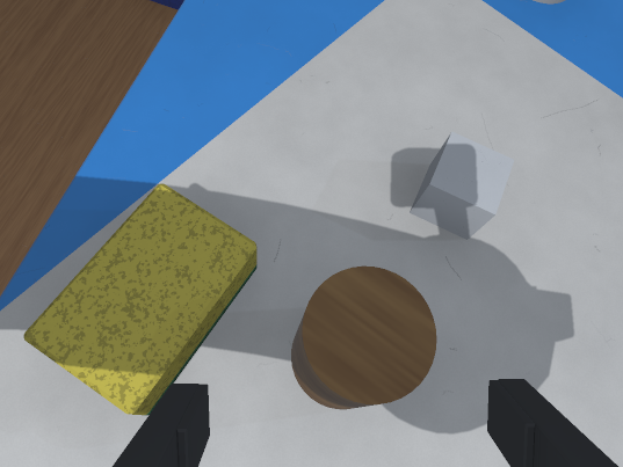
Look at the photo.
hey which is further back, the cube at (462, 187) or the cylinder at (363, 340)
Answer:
the cube
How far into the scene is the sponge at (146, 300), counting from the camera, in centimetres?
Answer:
21.2 centimetres
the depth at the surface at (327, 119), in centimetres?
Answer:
29.8 centimetres
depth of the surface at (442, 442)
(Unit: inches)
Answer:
9.3 inches
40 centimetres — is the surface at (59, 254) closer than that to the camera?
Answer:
yes
